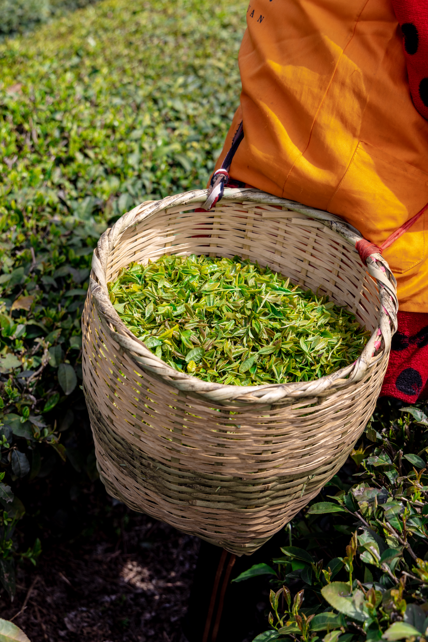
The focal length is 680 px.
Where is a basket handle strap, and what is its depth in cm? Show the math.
Pixel: (222, 172)
Edge pixels: (207, 210), (242, 121)
Size in the image = √((242 − 207)² + (210 − 121)²) = 96 px
Actual size ≈ 10.5 cm
Depth = focal length × actual size / size in the image = 680 × 10.5 / 96 = 74.4 cm
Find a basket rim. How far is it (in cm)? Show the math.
Pixel: (238, 391)
Edge pixels: (92, 280), (392, 334)
Size in the image = √((392 − 92)² + (334 − 280)²) = 305 px
Actual size ≈ 26.4 cm
Depth = focal length × actual size / size in the image = 680 × 26.4 / 305 = 58.9 cm
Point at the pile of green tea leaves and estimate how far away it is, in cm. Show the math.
Pixel: (234, 320)
Edge pixels: (110, 291), (360, 351)
Size in the image = √((360 − 110)² + (351 − 291)²) = 257 px
Actual size ≈ 26.4 cm
Depth = focal length × actual size / size in the image = 680 × 26.4 / 257 = 69.9 cm
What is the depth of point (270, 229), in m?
0.777
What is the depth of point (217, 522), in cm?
61.2
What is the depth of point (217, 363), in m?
0.646
